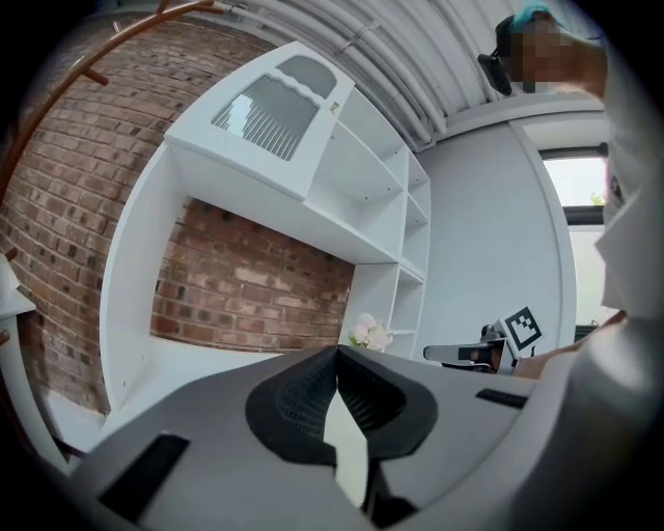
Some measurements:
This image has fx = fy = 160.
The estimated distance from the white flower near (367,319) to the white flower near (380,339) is 2.8 in.
